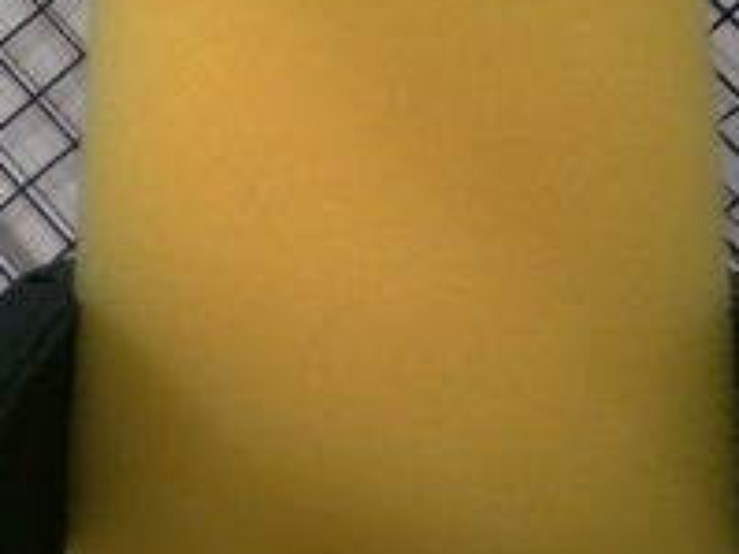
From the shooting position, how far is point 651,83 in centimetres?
8.3

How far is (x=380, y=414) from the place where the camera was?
7.7 centimetres

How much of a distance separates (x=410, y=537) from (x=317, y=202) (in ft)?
0.11

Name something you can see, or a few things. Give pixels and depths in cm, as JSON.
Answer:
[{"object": "yellow sponge", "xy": [395, 284], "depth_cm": 7.8}]

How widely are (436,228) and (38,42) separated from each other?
10.8cm

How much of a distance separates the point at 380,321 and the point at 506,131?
0.02m

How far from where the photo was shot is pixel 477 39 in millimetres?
81

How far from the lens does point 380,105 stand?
0.260ft

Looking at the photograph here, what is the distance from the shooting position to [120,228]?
0.08 m

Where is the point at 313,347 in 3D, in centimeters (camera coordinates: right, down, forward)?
(-0.5, 0.7, 7.7)

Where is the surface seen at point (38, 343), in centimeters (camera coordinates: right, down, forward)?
(-3.0, 0.6, 7.2)

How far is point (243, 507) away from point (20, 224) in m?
0.09

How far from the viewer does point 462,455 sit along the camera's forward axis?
0.08 m

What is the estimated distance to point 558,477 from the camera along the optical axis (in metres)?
0.08

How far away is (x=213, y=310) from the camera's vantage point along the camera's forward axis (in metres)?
0.08
